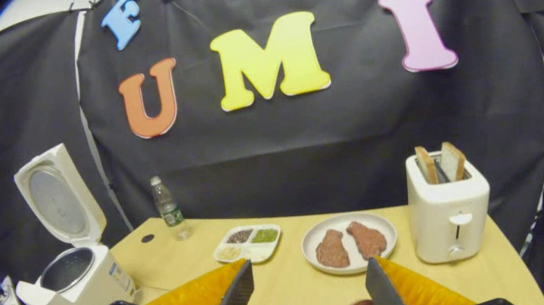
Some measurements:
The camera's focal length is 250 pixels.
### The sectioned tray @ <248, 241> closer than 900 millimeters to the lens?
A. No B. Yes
B. Yes

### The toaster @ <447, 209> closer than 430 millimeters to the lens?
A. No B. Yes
B. Yes

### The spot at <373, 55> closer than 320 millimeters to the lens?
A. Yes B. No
B. No

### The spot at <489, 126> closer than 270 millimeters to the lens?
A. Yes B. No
B. No

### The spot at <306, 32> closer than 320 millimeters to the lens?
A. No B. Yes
A. No

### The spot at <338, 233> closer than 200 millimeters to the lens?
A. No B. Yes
A. No

